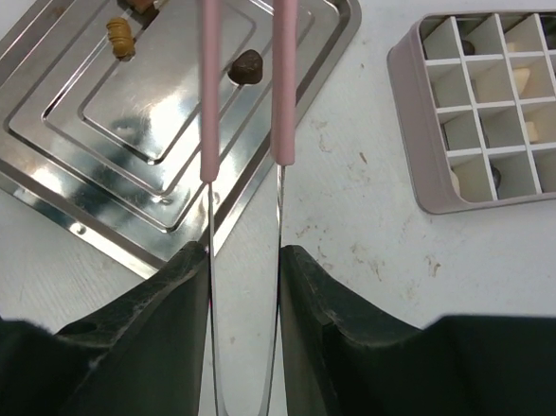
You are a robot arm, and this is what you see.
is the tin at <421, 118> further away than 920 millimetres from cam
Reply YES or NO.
NO
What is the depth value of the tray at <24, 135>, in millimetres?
about 341 millimetres
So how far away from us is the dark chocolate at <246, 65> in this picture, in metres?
about 0.381 metres
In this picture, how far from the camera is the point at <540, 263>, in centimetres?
about 43.0 centimetres
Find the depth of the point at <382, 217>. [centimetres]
about 40.1 centimetres
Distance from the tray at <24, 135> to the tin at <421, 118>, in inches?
about 14.0 inches
